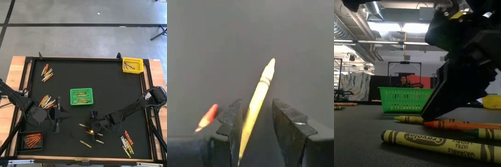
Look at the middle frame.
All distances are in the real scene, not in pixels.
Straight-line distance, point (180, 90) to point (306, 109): 0.102 meters.
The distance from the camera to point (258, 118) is 0.116 meters.
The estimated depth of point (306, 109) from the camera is 0.121 meters.
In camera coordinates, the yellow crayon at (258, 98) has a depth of 0.115 meters.
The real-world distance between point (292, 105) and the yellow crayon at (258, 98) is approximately 0.029 meters.
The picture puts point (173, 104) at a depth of 0.115 meters.
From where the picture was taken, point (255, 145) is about 0.109 meters away.
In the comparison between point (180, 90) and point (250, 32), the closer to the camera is point (180, 90).
